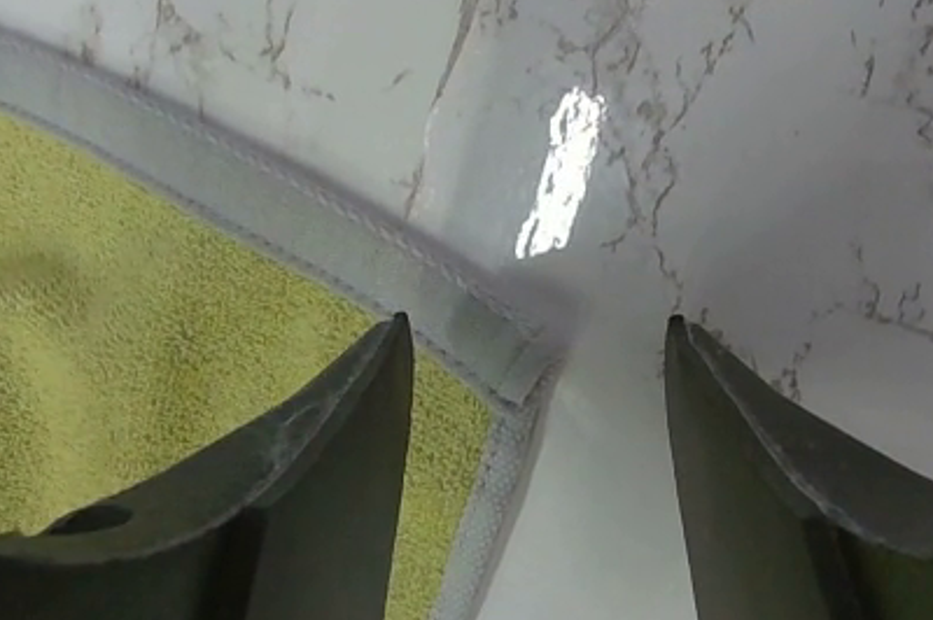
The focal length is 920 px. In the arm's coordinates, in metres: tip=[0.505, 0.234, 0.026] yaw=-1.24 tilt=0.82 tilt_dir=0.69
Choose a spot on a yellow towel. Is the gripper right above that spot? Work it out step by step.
Yellow towel: pixel (31, 334)
Where the gripper would land: (563, 332)
Offset right in the picture ≈ -0.118 m
Offset up in the picture ≈ -0.008 m
Picture right, in the arm's axes = (cos(yaw), sin(yaw)) = (cos(-1.24), sin(-1.24)) = (0.325, -0.946)
Picture up, in the arm's axes = (-sin(yaw), cos(yaw)) = (0.946, 0.325)
Move = offset right × picture right + offset up × picture up = -0.118 × (0.325, -0.946) + (-0.008) × (0.946, 0.325) = (-0.046, 0.109) m
New position = tip + move = (0.505, 0.234) + (-0.046, 0.109) = (0.459, 0.343) m
Distance to move = √((-0.046)² + 0.109²) = 0.118 m
Lined up (within 0.02 m)? 0.118 ≥ 0.02, so no
